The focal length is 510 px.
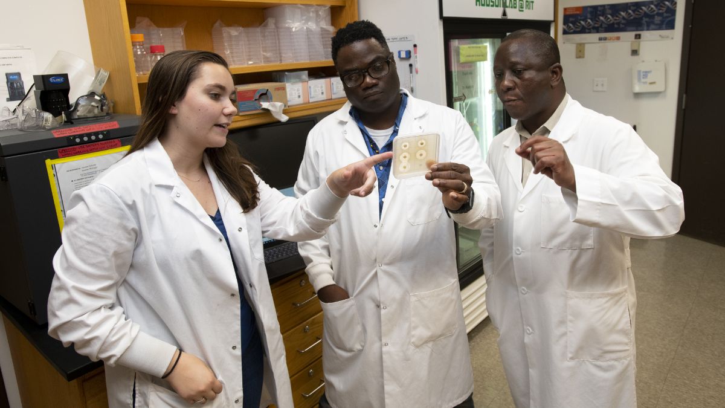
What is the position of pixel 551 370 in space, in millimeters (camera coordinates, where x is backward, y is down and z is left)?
(-1584, 516, -586)

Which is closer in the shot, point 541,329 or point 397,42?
point 541,329

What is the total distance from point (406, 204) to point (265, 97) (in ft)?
3.19

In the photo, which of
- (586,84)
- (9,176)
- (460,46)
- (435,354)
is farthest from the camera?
(586,84)

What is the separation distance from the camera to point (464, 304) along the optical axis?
118 inches

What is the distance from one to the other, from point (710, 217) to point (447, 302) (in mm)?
3599

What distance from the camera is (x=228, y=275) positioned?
1314 mm

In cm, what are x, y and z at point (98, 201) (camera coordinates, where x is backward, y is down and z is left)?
(-116, -1, 60)

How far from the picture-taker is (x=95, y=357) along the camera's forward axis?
3.88 feet

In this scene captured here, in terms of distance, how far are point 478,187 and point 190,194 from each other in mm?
845

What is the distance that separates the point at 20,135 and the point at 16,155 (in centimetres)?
12

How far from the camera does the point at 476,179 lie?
1.63 m

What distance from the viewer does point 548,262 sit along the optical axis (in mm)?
1544

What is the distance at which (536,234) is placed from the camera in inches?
61.3

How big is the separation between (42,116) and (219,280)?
949mm

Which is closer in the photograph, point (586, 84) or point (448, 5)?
point (448, 5)

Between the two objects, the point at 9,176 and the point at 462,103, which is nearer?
the point at 9,176

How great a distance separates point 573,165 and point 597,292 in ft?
1.42

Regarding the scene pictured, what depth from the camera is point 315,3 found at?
2504 millimetres

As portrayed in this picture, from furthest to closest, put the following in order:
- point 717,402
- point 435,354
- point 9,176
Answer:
point 717,402 → point 435,354 → point 9,176

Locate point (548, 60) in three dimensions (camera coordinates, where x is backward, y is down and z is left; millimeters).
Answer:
(-1552, -434, -563)

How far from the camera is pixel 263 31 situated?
244cm

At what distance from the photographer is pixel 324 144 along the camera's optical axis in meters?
1.80
